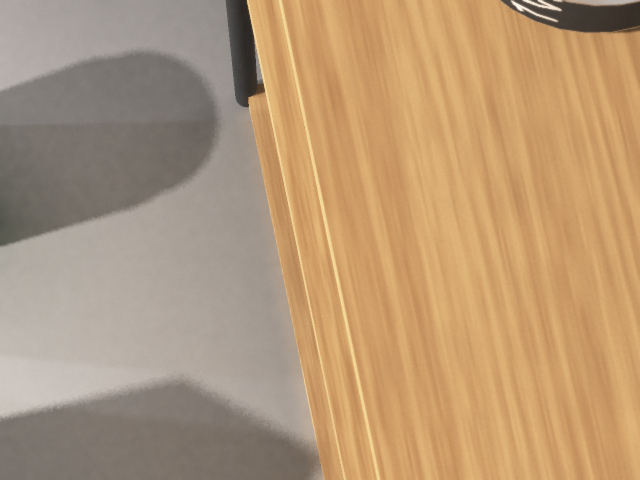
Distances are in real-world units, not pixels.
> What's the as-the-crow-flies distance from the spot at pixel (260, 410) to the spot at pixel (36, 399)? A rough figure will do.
~0.1 m.
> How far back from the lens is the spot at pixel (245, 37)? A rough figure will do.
~1.2 m.
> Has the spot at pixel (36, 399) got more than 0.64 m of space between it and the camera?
Yes.
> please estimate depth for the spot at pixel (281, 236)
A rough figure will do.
~1.3 m.
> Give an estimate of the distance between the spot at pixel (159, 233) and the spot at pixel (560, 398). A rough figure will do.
~0.5 m.
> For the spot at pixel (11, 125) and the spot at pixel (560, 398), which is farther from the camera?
The spot at pixel (11, 125).
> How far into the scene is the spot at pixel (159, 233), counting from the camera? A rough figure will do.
~1.3 m.
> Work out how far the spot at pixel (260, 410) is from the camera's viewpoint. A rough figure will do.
~1.3 m.
